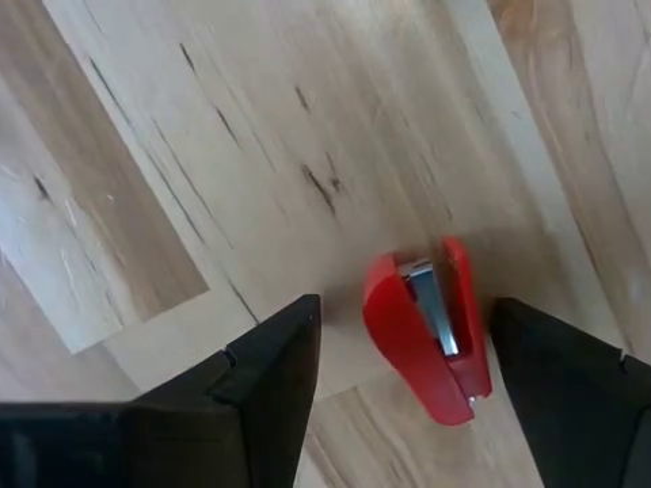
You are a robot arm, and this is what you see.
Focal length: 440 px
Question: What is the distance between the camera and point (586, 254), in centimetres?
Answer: About 10 centimetres.

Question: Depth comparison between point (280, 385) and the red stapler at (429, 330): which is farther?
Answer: the red stapler at (429, 330)

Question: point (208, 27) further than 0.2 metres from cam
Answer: No.

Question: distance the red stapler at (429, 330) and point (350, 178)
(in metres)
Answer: My estimate is 0.04 metres.

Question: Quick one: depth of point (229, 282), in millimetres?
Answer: Estimated at 116 millimetres.

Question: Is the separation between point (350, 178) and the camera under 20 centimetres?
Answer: Yes.

